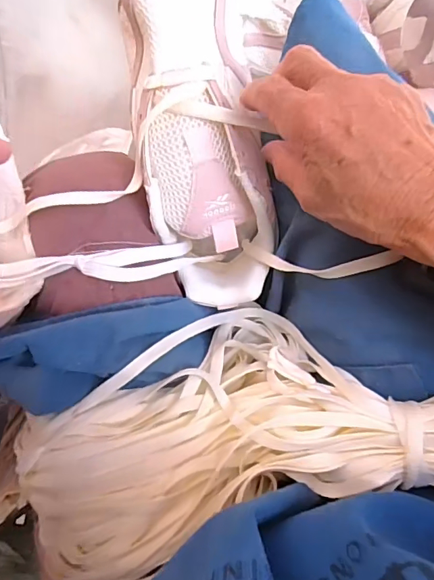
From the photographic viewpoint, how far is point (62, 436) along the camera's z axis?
293 mm

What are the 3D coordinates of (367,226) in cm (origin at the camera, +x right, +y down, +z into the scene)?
(7.2, -3.1, 22.4)

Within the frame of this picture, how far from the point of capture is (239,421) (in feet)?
0.959

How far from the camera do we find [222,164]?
289 mm

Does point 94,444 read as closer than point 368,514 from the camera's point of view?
No

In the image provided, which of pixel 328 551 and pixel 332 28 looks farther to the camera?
pixel 332 28

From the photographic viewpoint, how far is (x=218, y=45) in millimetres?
293

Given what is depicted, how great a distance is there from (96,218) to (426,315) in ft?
0.689

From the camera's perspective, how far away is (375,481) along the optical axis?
26.4 centimetres

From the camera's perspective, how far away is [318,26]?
0.316 meters

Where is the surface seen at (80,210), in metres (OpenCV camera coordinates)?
(-0.089, -0.052, 0.301)

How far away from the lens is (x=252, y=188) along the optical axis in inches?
11.21

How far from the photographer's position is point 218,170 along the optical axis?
288 millimetres

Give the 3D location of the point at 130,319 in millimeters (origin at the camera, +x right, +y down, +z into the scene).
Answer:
(-54, 18, 292)

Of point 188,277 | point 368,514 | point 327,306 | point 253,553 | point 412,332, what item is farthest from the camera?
point 188,277

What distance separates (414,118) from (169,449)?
0.225 meters

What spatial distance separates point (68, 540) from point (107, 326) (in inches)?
5.48

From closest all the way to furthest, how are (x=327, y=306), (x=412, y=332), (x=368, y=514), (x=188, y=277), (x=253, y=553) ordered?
(x=253, y=553)
(x=368, y=514)
(x=412, y=332)
(x=327, y=306)
(x=188, y=277)

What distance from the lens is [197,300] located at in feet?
1.100

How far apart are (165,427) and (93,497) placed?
0.061 m

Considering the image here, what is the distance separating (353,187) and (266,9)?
12.62 inches

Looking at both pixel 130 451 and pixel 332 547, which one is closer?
pixel 332 547

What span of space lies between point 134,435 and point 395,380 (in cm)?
16.1
